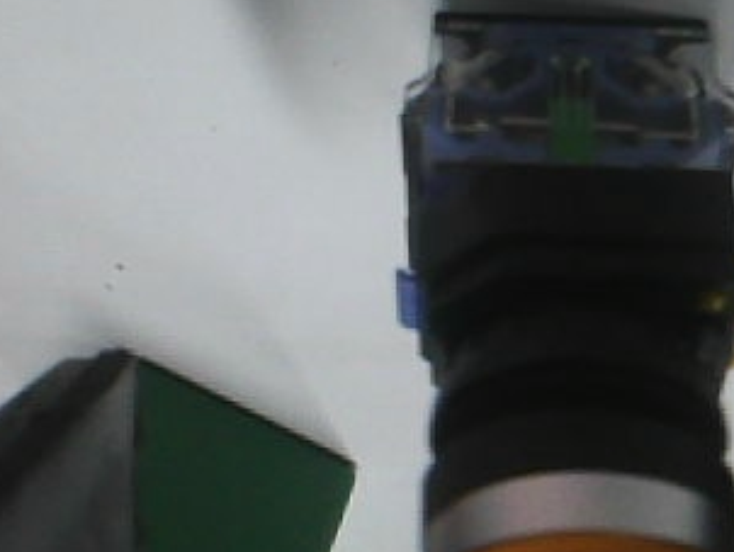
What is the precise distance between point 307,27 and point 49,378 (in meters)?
0.058

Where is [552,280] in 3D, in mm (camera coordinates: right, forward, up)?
(17, 108, 0)

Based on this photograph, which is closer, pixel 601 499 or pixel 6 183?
pixel 601 499

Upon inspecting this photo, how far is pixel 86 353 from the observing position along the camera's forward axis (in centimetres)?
23.4

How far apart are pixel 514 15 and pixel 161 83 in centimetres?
5.7

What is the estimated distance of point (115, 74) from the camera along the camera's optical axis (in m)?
0.168

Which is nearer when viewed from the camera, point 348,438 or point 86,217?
point 86,217

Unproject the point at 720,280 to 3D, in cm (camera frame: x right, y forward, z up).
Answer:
(3.2, 10.8, -0.1)

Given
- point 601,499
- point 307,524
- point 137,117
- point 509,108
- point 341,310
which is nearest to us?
point 601,499

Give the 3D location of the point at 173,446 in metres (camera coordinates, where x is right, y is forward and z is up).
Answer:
(-0.034, 0.221, -0.030)

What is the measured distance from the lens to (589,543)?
0.094 m

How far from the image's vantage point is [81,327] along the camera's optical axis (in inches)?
8.95

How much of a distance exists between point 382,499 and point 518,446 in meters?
0.143

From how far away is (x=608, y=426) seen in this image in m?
0.100

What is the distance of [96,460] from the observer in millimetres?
108

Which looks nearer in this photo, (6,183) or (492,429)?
(492,429)

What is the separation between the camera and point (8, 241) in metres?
0.213

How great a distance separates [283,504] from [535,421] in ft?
0.430

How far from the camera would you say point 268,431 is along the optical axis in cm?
23.0

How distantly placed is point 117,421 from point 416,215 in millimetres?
35

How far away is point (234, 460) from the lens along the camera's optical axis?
22.5 cm

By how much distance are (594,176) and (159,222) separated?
0.097 m

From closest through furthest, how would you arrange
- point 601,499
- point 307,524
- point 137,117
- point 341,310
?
1. point 601,499
2. point 137,117
3. point 341,310
4. point 307,524
